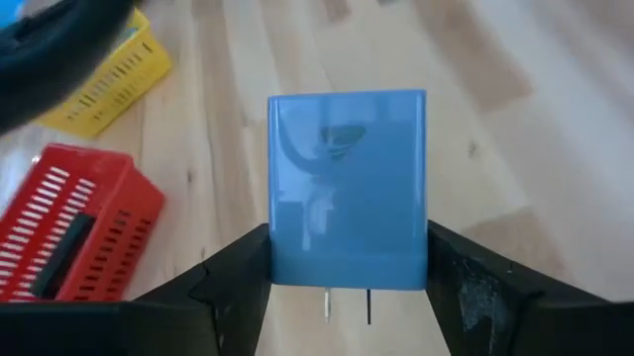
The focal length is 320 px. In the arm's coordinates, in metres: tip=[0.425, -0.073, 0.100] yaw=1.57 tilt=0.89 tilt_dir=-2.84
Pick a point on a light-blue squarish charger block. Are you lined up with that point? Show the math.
Light-blue squarish charger block: pixel (346, 178)
Going straight down, the gripper lands at: (348, 236)
Offset right in the picture ≈ 0.008 m
Offset up in the picture ≈ 0.006 m
Picture right, in the arm's axes = (cos(yaw), sin(yaw)) = (cos(1.57), sin(1.57)) = (0.001, 1.000)
Picture up, in the arm's axes = (-sin(yaw), cos(yaw)) = (-1.000, 0.001)
Move = offset right · picture right + offset up · picture up = 0.008 · (0.001, 1.000) + 0.006 · (-1.000, 0.001) = (-0.006, 0.008) m
Goal = tip + move = (0.425, -0.073) + (-0.006, 0.008) = (0.419, -0.065) m
Distance to move = √((-0.006)² + 0.008²) = 0.010 m
Lined up (within 0.02 m)? 0.010 < 0.02, so yes
